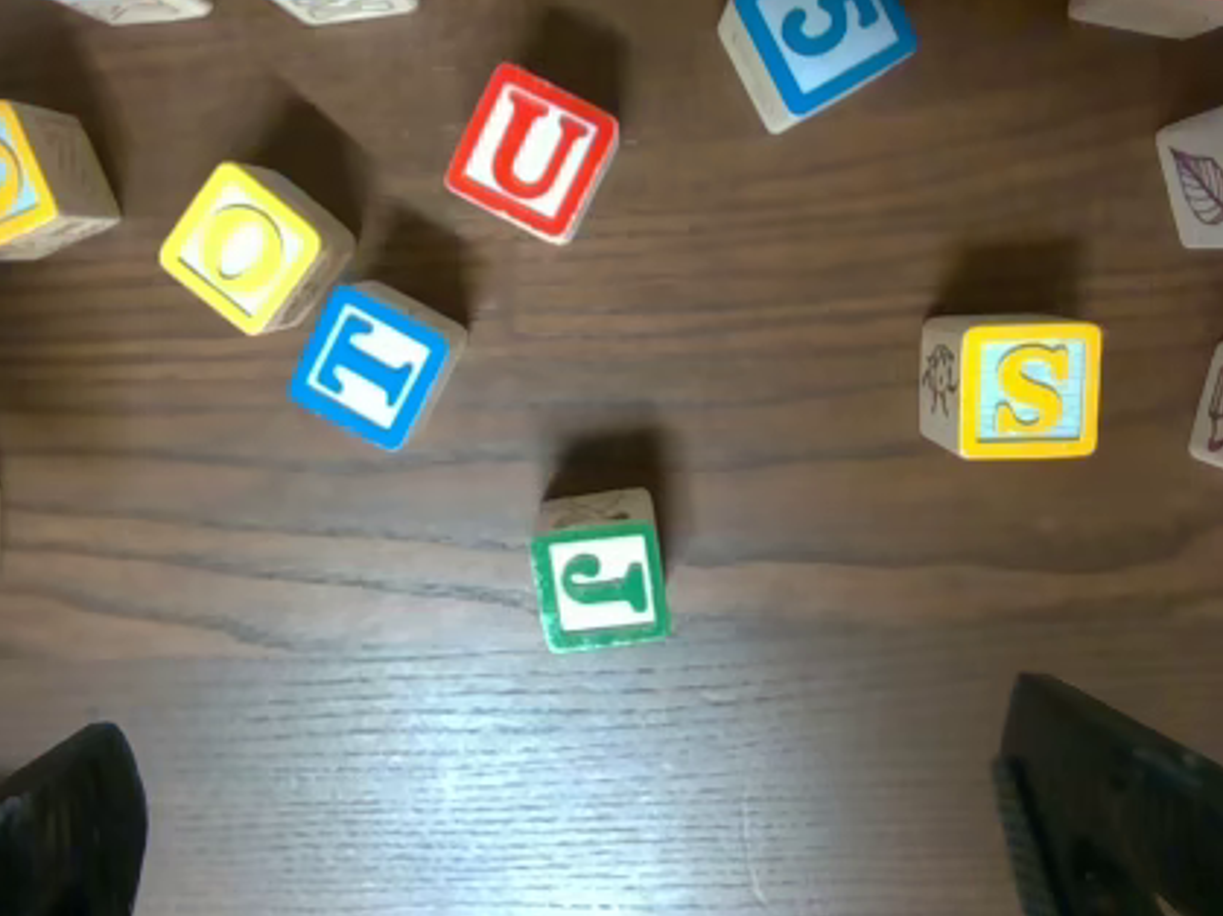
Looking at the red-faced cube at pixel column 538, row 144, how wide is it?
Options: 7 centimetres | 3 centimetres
3 centimetres
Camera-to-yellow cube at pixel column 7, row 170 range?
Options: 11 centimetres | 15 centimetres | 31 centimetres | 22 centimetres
22 centimetres
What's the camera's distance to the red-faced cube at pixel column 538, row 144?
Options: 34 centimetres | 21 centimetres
21 centimetres
